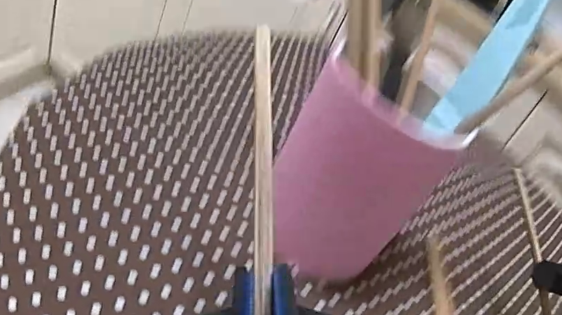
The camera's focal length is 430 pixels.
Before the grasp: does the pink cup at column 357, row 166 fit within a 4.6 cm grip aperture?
no
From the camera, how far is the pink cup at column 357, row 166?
19 cm
